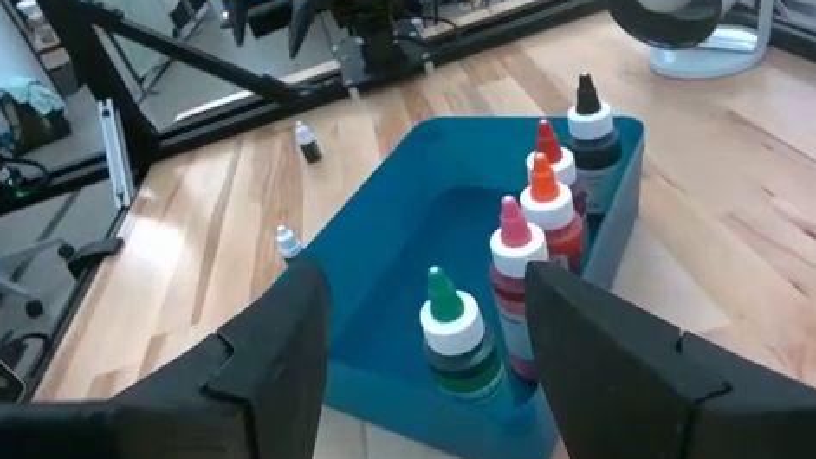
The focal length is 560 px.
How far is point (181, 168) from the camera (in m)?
0.757
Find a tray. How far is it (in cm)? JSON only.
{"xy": [416, 219], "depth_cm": 48.5}
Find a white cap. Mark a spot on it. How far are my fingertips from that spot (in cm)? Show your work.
Where the fingertips would meet: pixel (429, 281), depth ≈ 10.9 cm
White cap: pixel (454, 336), depth ≈ 24.9 cm
Forward = object depth − fingertip depth = 24.9 − 10.9 = 14.0 cm
Right of the fingertips ≈ 2.5 cm
Down from the fingertips ≈ 4.8 cm
Distance = √(forward² + right² + down²) = √(14.0² + 2.5² + 4.8²) = 15.0 cm
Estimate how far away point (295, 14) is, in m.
0.538
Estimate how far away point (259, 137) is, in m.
0.765
